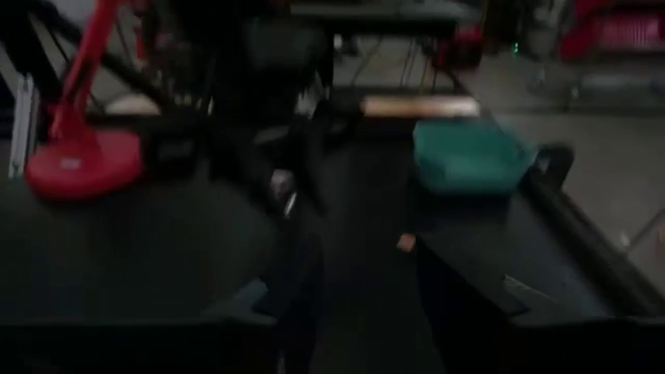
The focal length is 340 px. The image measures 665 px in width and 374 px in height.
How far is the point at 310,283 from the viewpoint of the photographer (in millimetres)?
77

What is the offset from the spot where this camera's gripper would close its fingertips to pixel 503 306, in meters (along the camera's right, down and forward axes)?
(0.020, 0.003, -0.049)

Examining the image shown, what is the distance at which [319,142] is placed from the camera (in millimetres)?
282

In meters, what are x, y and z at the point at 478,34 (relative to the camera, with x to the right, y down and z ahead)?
(1.368, -1.469, 3.204)

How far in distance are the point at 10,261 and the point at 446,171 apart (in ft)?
1.639

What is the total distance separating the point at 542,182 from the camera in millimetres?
467

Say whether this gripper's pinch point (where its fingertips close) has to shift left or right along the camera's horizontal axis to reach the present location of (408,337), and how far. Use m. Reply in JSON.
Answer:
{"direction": "right", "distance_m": 0.055}

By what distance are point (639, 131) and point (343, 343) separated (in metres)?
3.197

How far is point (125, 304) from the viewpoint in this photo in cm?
31.4

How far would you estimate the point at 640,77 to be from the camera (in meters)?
2.783

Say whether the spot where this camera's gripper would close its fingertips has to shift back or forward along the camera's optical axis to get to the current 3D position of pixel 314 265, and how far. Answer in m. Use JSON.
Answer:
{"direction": "back", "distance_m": 0.028}

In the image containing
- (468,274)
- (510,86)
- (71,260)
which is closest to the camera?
(468,274)

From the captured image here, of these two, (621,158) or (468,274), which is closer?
(468,274)

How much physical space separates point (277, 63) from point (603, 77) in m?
3.461

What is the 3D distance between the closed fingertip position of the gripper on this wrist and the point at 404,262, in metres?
0.274

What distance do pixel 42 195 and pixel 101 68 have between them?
193 millimetres

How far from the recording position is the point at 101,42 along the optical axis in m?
0.460

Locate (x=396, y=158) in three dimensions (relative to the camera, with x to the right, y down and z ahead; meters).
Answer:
(0.097, -0.048, 0.535)

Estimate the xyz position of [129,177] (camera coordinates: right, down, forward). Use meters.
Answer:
(-0.280, -0.015, 0.456)

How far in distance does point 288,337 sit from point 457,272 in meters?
0.040

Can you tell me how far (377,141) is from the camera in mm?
576

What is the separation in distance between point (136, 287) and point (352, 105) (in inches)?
10.80

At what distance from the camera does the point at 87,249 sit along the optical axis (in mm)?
365

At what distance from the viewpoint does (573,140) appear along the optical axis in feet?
7.757

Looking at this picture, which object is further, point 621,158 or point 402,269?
point 621,158

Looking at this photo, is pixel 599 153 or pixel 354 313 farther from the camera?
pixel 599 153

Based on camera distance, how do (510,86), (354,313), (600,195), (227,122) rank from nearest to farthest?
(227,122) → (354,313) → (600,195) → (510,86)
